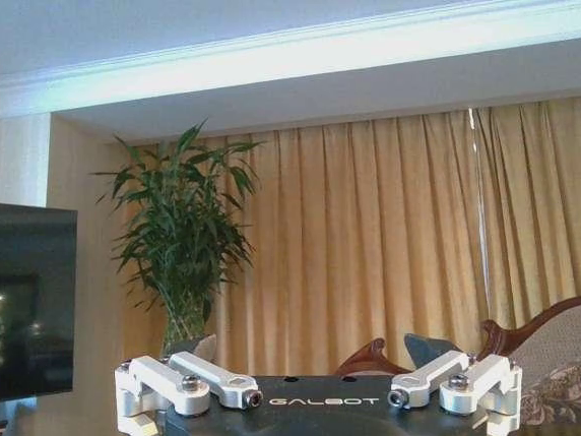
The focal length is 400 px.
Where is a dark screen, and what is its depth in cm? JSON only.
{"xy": [15, 300], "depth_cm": 191.7}
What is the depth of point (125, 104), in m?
2.28
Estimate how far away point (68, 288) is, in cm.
206.8
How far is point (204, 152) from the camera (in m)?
2.28
